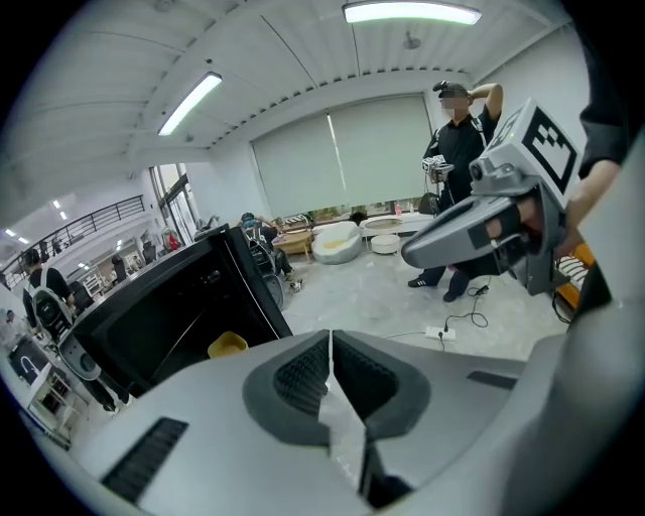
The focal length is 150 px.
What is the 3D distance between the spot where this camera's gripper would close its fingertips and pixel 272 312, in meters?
0.420

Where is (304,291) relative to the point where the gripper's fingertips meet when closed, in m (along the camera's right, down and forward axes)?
(-0.262, 0.374, 1.747)

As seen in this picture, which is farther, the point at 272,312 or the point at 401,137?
the point at 401,137

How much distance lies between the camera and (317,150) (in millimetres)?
2499

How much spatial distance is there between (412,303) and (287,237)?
2.284 metres

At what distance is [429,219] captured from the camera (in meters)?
2.429

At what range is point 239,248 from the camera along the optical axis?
1.237ft

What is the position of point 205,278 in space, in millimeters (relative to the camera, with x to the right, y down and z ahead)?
(-323, 57, 345)

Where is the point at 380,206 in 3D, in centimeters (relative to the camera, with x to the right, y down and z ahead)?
(109.0, -102.1, 282.7)

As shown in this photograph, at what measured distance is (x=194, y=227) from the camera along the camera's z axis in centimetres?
420.3

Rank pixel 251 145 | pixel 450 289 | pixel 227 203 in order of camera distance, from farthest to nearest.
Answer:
pixel 227 203, pixel 251 145, pixel 450 289

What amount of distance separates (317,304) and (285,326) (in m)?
1.107

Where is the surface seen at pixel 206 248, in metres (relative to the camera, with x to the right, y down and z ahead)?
(-0.283, -0.022, 0.308)

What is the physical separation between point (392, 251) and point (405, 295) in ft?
3.069

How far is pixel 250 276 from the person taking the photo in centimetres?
40.7

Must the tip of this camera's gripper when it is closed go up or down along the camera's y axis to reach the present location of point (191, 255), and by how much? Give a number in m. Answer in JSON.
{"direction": "up", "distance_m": 0.058}

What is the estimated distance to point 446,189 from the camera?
83.3cm

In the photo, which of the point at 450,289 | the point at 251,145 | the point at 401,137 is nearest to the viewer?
the point at 450,289

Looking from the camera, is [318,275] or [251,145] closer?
[318,275]

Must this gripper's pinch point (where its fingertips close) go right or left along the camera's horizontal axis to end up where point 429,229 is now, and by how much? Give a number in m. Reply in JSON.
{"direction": "right", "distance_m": 0.095}

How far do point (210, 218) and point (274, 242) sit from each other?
8.231 feet

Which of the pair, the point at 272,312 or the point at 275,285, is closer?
the point at 272,312

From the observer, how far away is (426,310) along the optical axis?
114.5 cm

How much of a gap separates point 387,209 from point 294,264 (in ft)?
6.852

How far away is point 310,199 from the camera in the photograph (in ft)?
9.724

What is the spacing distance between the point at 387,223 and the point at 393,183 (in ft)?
2.540

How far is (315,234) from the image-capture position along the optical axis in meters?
3.085
